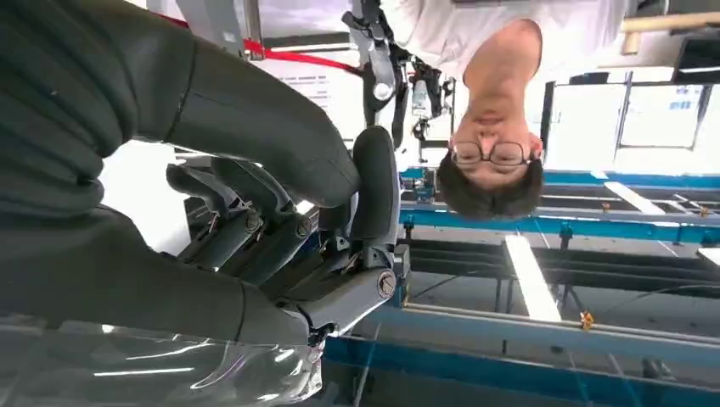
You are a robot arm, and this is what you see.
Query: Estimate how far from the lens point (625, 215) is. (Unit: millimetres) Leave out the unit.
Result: 4233
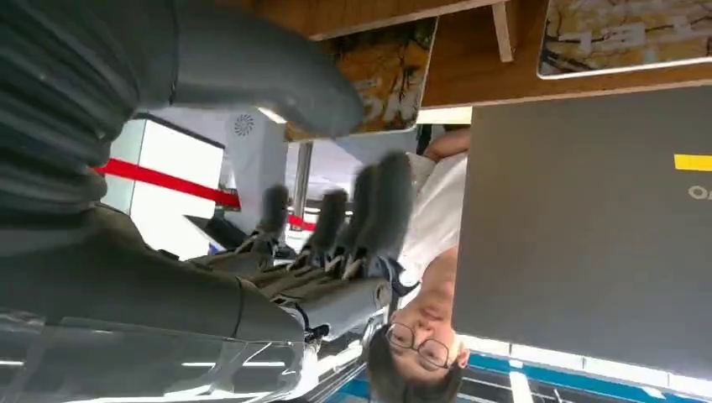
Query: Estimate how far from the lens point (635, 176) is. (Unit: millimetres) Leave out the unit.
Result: 269
